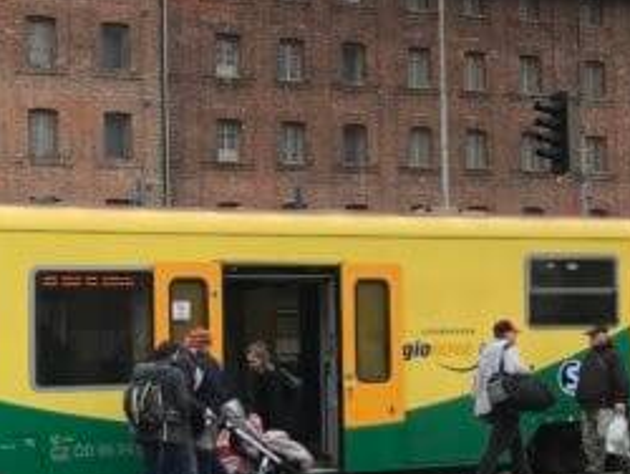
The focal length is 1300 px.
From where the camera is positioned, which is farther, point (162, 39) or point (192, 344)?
point (162, 39)

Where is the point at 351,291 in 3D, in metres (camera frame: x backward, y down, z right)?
(-13.00, 0.54, 0.36)

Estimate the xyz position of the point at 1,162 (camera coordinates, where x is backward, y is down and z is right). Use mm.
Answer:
(-42612, -2495, -10441)

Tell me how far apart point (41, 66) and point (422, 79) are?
1482 centimetres

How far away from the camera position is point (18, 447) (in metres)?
11.5

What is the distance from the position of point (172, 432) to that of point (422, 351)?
3748 mm

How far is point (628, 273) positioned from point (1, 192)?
31442 mm

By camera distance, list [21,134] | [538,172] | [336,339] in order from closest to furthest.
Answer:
[336,339] → [21,134] → [538,172]

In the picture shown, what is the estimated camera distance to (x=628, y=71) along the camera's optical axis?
54.4m

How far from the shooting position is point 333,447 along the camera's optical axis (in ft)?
42.6

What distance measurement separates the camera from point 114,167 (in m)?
44.3

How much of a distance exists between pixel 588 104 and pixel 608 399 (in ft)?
134

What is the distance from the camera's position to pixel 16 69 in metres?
43.3

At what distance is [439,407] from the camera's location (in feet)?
44.0

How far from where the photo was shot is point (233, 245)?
12.6m

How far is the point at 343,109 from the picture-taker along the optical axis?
48.5 metres

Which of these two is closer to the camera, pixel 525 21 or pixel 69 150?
pixel 69 150

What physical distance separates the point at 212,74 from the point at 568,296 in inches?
1306

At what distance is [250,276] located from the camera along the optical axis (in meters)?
12.7

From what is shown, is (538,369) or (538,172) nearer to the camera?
(538,369)

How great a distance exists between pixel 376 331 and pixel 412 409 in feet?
2.95

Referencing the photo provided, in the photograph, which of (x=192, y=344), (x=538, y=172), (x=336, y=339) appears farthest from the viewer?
(x=538, y=172)

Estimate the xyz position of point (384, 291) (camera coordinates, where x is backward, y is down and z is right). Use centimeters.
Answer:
(-1317, 55, 69)
